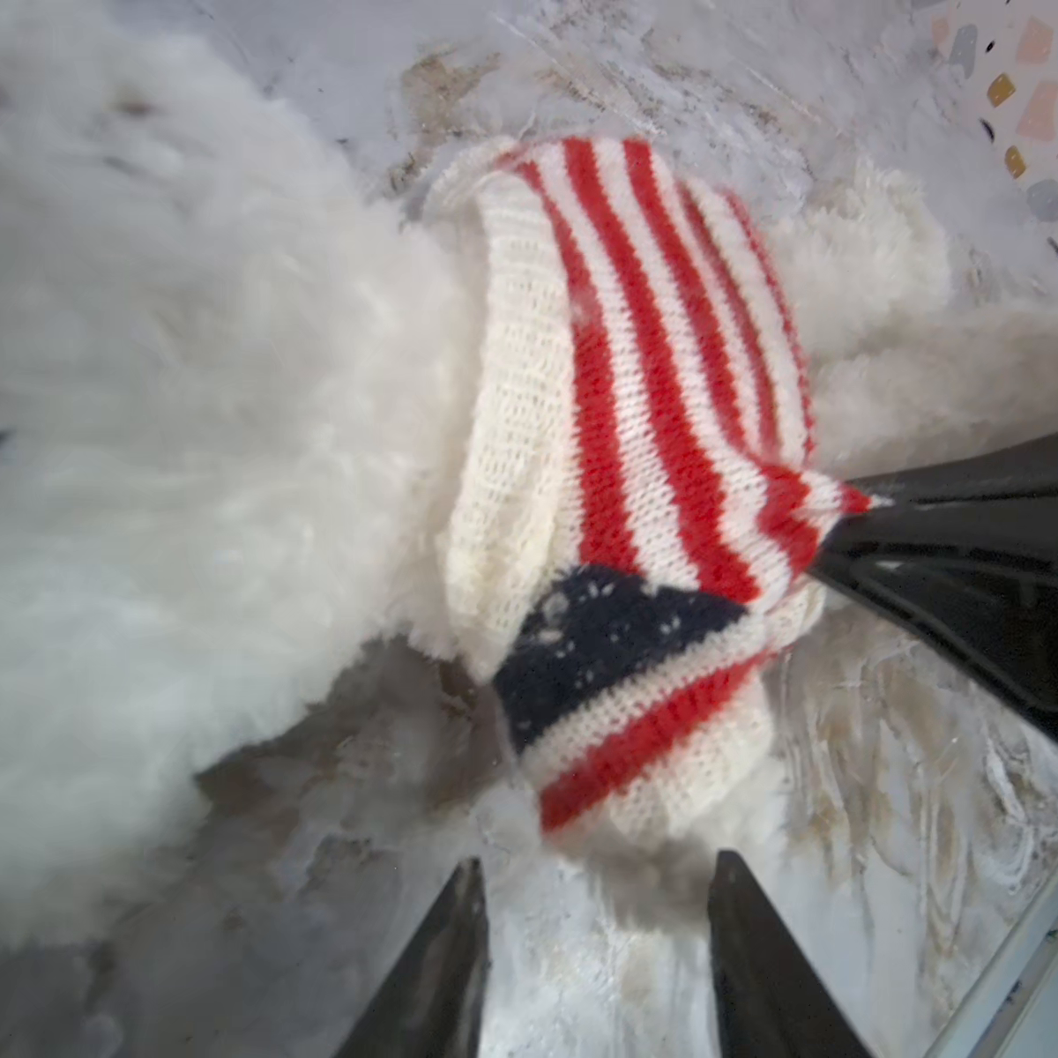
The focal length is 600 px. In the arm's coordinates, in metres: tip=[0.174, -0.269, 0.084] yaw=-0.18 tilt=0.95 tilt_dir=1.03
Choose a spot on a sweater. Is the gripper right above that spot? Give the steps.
Sweater: pixel (647, 512)
Where the gripper would land: (463, 874)
Offset right in the picture ≈ 0.005 m
Offset up in the picture ≈ 0.059 m
Picture right, in the arm's axes = (cos(yaw), sin(yaw)) = (cos(-0.18), sin(-0.18)) = (0.984, -0.179)
Picture up, in the arm's axes = (-sin(yaw), cos(yaw)) = (0.179, 0.984)
Move = offset right × picture right + offset up × picture up = 0.005 × (0.984, -0.179) + 0.059 × (0.179, 0.984) = (0.015, 0.057) m
Target = tip + move = (0.174, -0.269) + (0.015, 0.057) = (0.189, -0.212) m
Length of the move = √(0.015² + 0.057²) = 0.059 m
Lined up (within 0.02 m)? 0.059 ≥ 0.02, so no
